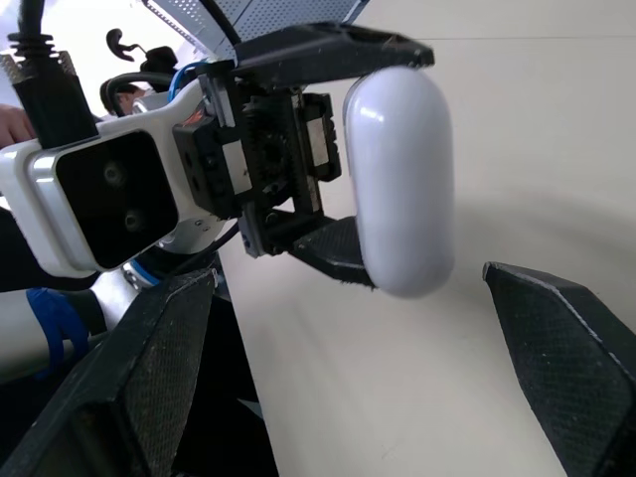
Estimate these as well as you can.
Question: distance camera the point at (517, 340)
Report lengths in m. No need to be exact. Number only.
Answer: 0.09

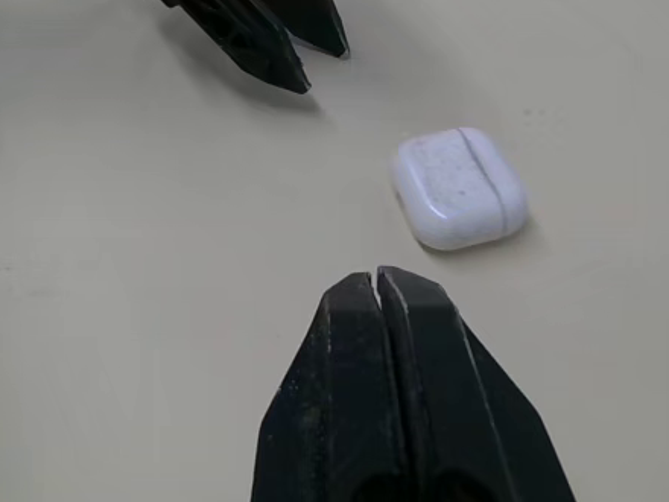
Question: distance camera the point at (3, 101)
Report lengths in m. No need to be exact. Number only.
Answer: 0.28

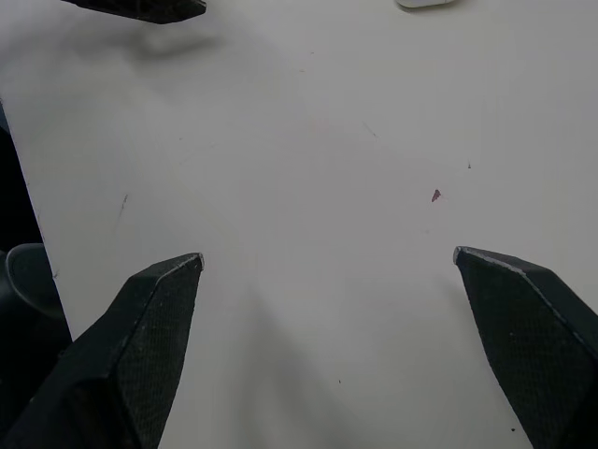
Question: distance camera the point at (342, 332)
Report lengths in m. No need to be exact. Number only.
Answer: 0.14

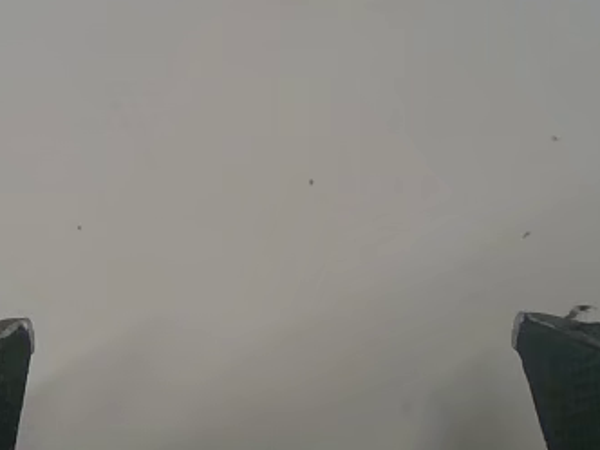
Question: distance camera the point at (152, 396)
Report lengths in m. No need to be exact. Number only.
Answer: 0.13

